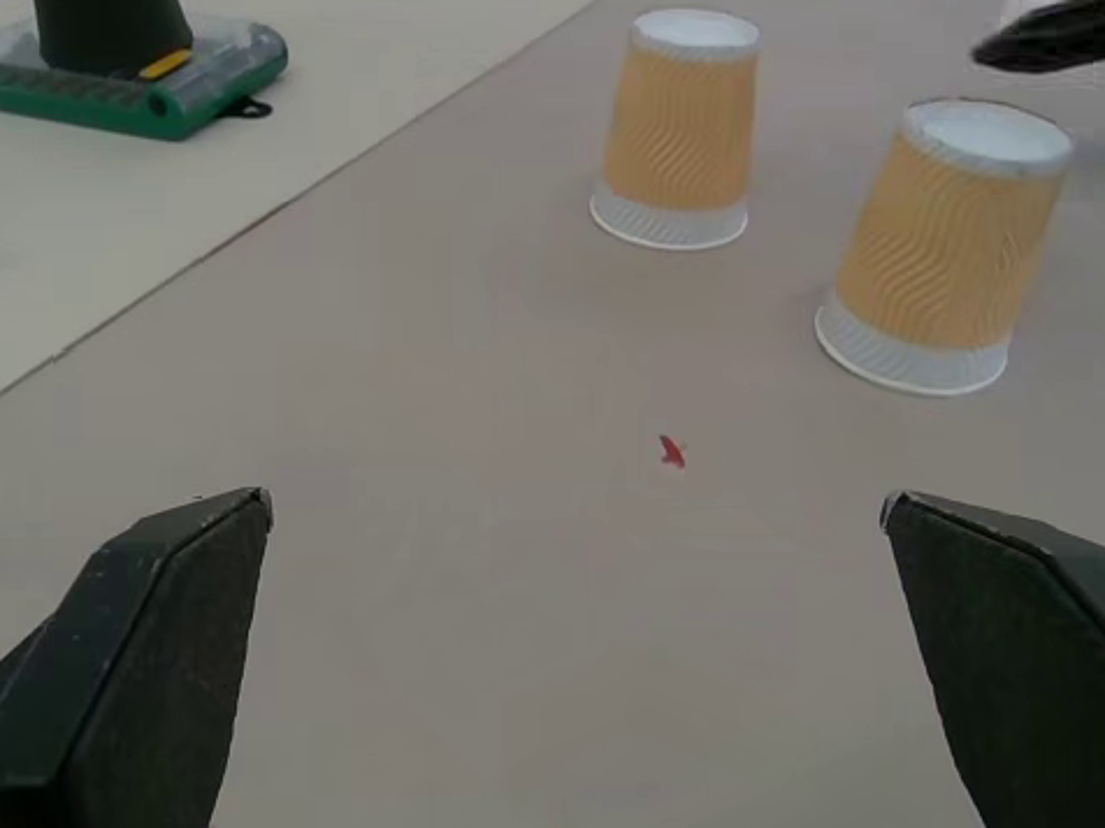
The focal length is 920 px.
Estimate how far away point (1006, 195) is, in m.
0.288
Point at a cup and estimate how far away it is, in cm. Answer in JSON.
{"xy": [672, 189], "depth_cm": 38.1}
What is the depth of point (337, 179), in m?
0.434
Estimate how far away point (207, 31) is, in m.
0.521
